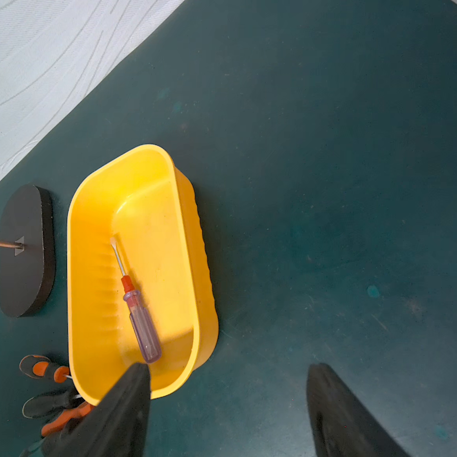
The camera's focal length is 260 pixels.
How far ahead along the tool axis is the storage box at <87, 293> from the TCP? [cm]
=> 19.7
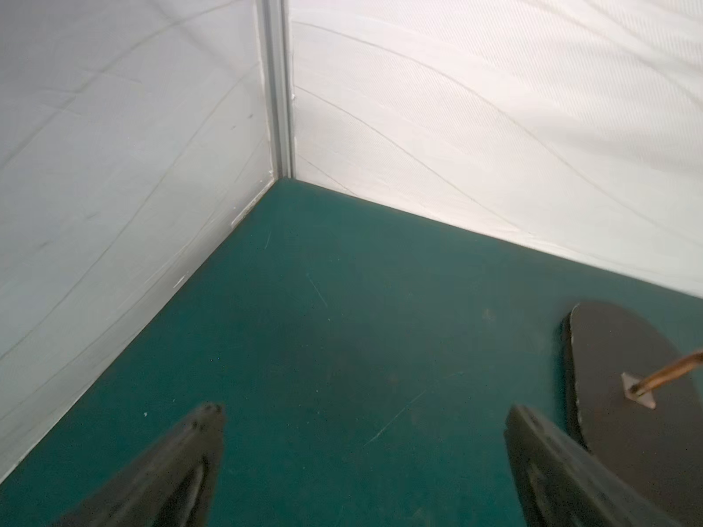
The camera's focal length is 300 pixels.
How far ahead along the tool axis is the hook stand at <632, 392> from the TCP? [cm]
=> 13.2
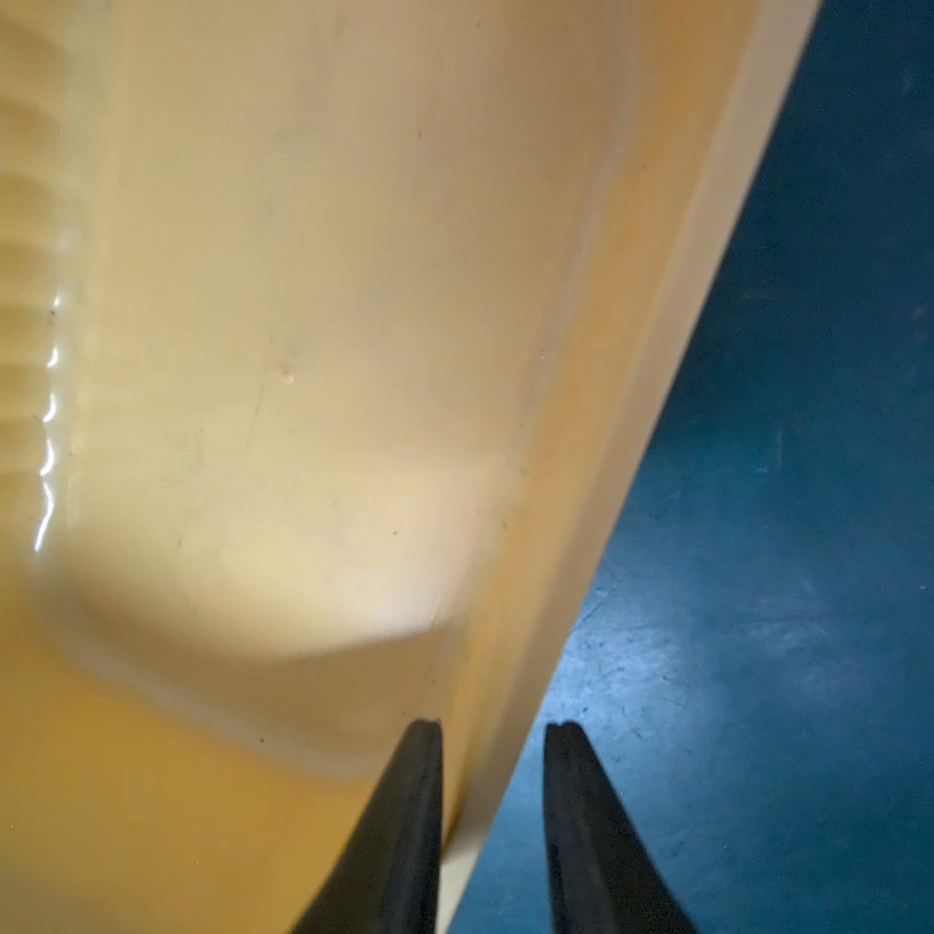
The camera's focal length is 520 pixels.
How far ahead along the tool axis is the yellow storage box at <285, 324> from the TCP? [cm]
=> 8.0
